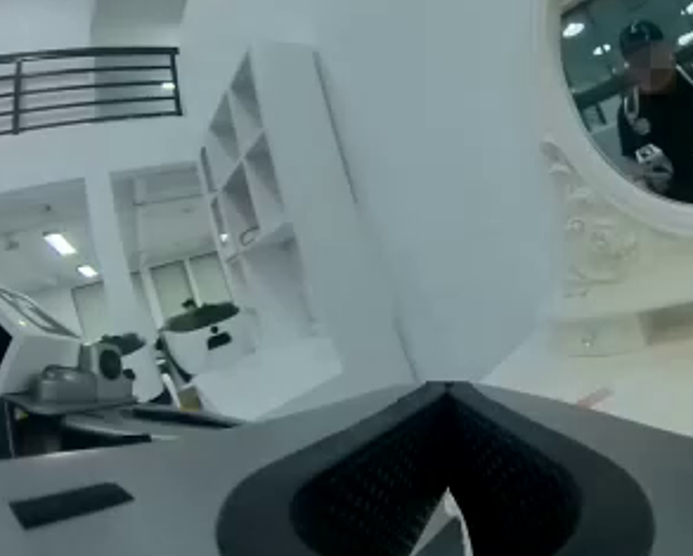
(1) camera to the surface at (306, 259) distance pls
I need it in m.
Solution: Looks like 1.144m.
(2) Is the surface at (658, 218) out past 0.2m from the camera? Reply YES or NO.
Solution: YES
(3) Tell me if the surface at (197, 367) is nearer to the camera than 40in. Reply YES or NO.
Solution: NO
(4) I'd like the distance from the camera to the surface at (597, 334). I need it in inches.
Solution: Roughly 20.6in.
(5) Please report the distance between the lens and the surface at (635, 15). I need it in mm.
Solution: I'd say 383mm.
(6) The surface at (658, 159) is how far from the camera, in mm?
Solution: The depth is 449mm.
